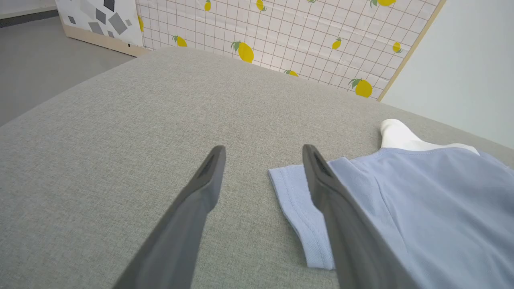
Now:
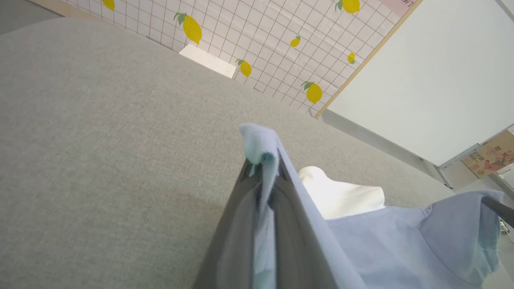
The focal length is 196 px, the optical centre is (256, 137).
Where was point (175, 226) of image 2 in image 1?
[259, 143]
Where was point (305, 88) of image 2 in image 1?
[353, 86]
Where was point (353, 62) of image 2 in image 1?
[399, 51]
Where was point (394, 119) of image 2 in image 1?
[464, 107]
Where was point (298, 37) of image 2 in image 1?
[339, 39]
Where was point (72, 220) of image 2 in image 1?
[199, 136]
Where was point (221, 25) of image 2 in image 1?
[269, 44]
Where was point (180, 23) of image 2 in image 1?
[235, 50]
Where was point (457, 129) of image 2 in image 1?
out of view
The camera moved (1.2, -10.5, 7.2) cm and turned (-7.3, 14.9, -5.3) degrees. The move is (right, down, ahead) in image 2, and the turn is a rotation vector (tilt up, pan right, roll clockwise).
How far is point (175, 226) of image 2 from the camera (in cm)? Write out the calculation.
Match in image 1: (259, 143)
Lens distortion: small
With the camera's turn undone = (259, 143) rotated by (7.3, -14.9, 5.3) degrees = (208, 115)
Disparity in y = 115 - 226 = -111 px
Pixels from centre = 115 - 137 = -22 px
Depth = (focal length * move down - pixels from centre * move ahead) / disparity = (196 * (-10.5) - (-22) * 7.2) / (-111) = (-2058 - (-158.4)) / (-111) = -1899.6 / (-111) = 17.1 cm
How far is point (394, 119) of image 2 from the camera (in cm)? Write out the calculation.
Match in image 1: (464, 107)
Lens distortion: too large to triangulate
Estimated depth: about 117.3 cm
